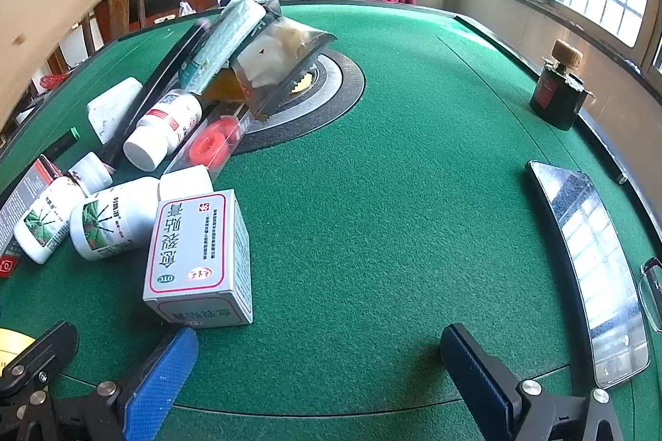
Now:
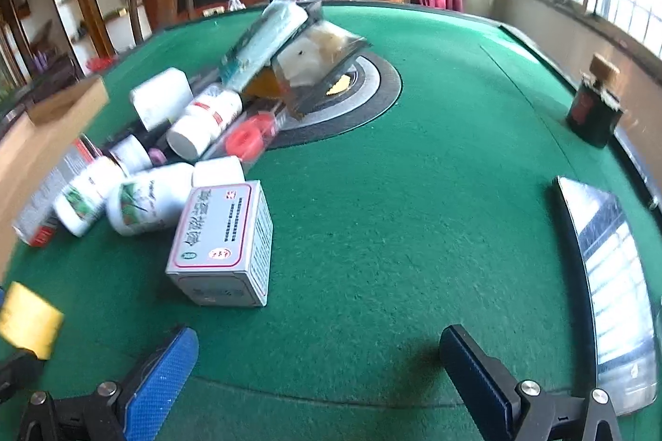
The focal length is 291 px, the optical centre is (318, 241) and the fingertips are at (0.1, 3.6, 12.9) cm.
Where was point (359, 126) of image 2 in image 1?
[326, 124]
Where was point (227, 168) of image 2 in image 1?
[195, 179]
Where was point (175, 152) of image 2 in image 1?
[134, 165]
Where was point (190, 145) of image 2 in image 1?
[147, 156]
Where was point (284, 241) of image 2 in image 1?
[262, 250]
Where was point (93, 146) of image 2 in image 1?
[51, 166]
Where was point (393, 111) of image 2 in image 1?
[358, 107]
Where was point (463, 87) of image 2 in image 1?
[426, 78]
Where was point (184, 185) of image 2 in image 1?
[151, 200]
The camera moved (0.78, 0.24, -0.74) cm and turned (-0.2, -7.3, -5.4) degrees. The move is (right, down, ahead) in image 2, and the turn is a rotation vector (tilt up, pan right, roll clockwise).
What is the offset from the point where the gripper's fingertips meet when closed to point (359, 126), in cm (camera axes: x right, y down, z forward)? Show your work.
Same point in image 1: (326, 124)
Lens distortion: too large to triangulate
Depth by eye ≈ 19.8 cm
Right of the camera ≈ 3.0 cm
Down from the camera ≈ -8.4 cm
From the fingertips = (right, down, depth) − fingertips = (3.0, -8.4, 19.8) − (0.1, 3.6, 12.9) = (2.9, -12.0, 6.9) cm
If I closed now, would that point be between the fingertips? no
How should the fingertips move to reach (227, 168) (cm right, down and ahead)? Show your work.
Same point in image 1: (195, 179)
Lens distortion: too large to triangulate
Depth by eye ≈ 14.0 cm
Right of the camera ≈ -4.6 cm
Down from the camera ≈ -3.7 cm
From the fingertips = (right, down, depth) − fingertips = (-4.6, -3.7, 14.0) − (0.1, 3.6, 12.9) = (-4.7, -7.3, 1.1) cm
If I closed now, would that point be between the fingertips? no
